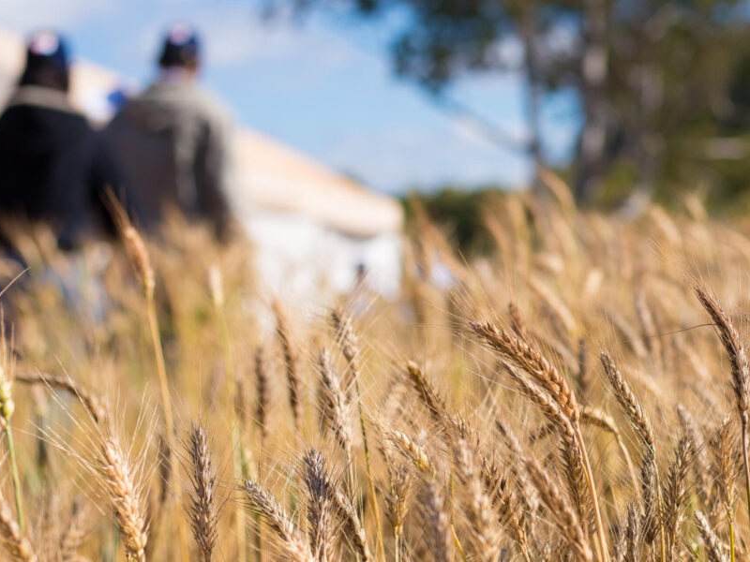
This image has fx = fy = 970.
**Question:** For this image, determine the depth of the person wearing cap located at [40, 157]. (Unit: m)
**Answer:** 3.81 meters

